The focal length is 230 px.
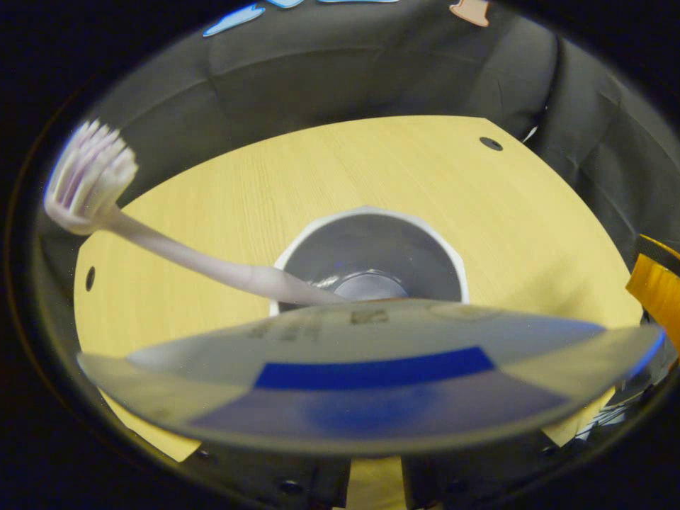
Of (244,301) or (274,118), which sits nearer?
(244,301)

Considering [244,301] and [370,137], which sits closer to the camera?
[244,301]

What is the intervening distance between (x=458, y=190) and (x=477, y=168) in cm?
8.4

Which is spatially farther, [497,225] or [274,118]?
[274,118]

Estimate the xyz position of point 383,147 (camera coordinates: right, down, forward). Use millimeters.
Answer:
(62, -190, 312)

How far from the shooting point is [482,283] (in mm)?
202

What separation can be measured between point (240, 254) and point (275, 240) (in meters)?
0.044

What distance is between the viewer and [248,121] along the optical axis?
36.4 centimetres

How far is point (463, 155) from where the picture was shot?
304mm

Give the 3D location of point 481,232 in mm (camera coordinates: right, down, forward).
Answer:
(167, -32, 231)

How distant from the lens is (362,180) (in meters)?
0.276

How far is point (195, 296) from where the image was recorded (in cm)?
21.4

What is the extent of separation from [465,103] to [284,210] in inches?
21.10

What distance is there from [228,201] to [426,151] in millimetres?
306

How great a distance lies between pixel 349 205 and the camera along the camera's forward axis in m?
0.257

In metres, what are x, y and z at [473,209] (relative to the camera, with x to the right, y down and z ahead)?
(0.168, -0.068, 0.248)

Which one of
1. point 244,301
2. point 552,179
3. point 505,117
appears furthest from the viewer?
point 505,117

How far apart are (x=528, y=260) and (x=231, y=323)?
0.348m

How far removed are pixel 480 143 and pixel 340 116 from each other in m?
0.297

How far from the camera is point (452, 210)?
249mm

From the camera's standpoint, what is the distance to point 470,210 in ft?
0.811

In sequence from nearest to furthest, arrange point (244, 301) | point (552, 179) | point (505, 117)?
1. point (244, 301)
2. point (552, 179)
3. point (505, 117)

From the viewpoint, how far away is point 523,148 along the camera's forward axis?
0.333 m
